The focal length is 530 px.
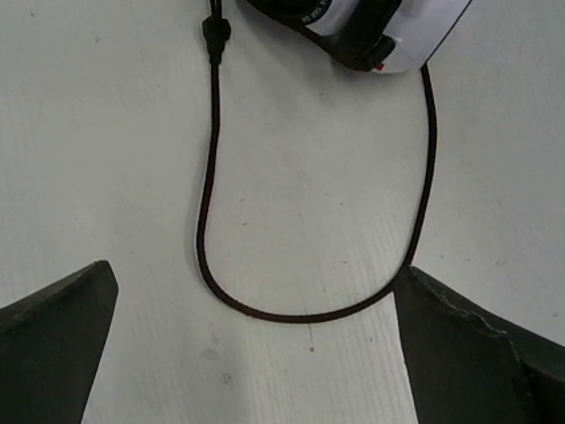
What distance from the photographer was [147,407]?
9.91 inches

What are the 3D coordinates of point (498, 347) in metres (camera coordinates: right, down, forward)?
(0.036, 0.023, 0.087)

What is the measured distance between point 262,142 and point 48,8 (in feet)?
0.472

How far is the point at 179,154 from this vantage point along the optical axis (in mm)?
291

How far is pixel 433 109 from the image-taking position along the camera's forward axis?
33.9 cm

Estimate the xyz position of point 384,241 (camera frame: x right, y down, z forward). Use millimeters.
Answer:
(59, 17, 307)

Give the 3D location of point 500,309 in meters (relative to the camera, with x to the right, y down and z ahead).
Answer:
(0.130, 0.058, 0.313)

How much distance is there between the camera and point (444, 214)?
0.321m

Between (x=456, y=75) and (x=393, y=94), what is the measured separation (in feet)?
0.167

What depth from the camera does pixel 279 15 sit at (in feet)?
0.973

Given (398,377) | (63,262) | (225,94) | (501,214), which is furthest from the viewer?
(501,214)

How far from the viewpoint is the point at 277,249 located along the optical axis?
0.290 meters

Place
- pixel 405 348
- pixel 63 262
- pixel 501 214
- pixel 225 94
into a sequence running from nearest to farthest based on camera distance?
pixel 405 348, pixel 63 262, pixel 225 94, pixel 501 214

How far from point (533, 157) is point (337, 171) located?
0.461 feet

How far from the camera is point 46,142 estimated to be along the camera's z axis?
0.276 metres

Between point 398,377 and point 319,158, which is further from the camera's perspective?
point 319,158

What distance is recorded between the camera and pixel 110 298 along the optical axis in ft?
0.476

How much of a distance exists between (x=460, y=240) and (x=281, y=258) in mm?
113

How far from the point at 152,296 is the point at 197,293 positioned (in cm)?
2.3

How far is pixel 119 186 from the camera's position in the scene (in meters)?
0.279

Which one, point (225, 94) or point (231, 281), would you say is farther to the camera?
point (225, 94)

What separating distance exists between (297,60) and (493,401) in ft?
0.896

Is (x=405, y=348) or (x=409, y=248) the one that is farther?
(x=409, y=248)
